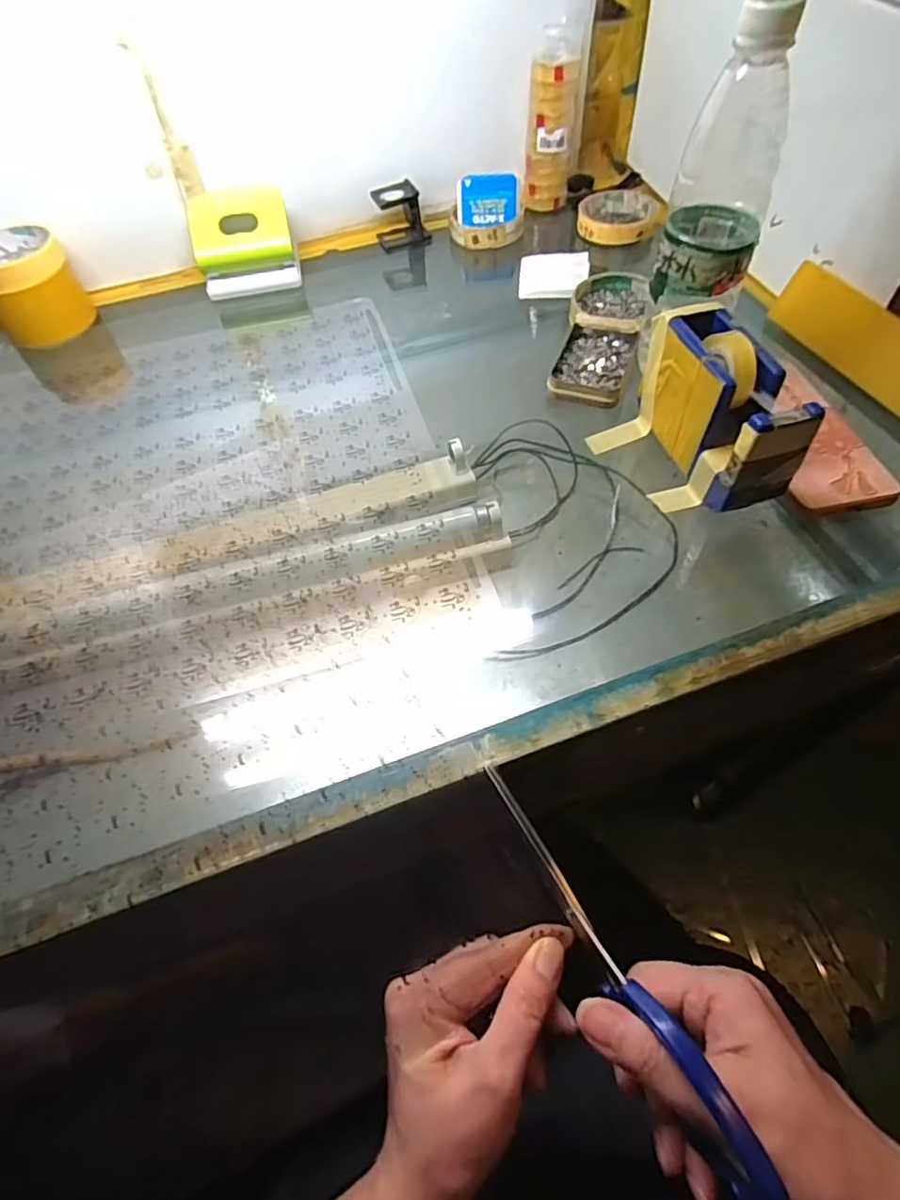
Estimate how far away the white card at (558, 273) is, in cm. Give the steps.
Endpoints: (518, 278), (589, 274)
Actual size ≈ 7.3 cm
Size in pixels = √((589 - 518)² + (278 - 274)²) = 71 px
Focal length ≈ 580 px
Distance = focal length · actual size / size in pixels = 580 · 7.3 / 71 = 59.6 cm
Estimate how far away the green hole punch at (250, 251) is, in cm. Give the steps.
Endpoints: (233, 189), (253, 296)
Actual size ≈ 11.4 cm
Size in pixels = √((253 - 233)² + (296 - 189)²) = 109 px
Distance = focal length · actual size / size in pixels = 580 · 11.4 / 109 = 60.7 cm
